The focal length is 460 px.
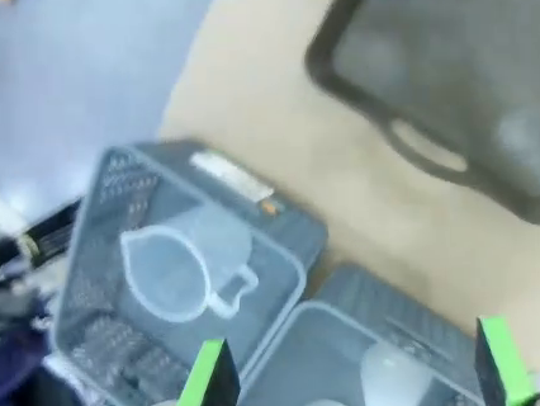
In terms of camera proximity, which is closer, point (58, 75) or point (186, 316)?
point (186, 316)

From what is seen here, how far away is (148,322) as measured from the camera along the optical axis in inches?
23.86

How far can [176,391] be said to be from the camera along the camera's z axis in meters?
0.555

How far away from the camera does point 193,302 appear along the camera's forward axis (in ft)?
1.510

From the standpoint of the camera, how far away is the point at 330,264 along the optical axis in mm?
493

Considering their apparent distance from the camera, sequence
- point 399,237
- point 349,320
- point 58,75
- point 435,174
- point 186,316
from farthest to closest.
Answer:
point 58,75
point 399,237
point 186,316
point 435,174
point 349,320

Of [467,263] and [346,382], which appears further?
[346,382]

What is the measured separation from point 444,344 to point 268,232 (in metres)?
0.203

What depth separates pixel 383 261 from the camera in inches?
18.59

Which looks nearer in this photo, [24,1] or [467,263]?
[467,263]

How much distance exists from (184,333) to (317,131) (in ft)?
1.045

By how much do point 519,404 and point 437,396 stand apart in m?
0.453

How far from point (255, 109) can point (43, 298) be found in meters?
1.775

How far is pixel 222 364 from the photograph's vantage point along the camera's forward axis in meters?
0.134

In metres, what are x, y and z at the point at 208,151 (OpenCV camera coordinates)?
(-0.067, -0.056, 0.499)

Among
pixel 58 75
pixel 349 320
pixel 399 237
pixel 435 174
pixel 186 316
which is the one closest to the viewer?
pixel 349 320

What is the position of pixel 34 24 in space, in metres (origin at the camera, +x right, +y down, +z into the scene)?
(-1.018, -0.758, 1.699)

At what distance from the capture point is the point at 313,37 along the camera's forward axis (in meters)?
0.408

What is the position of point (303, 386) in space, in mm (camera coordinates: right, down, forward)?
(39, 227, 541)

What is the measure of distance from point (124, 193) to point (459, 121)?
34.9 centimetres

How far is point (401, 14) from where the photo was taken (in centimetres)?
39.8

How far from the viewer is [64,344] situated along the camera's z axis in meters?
0.526

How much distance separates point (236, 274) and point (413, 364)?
0.706ft
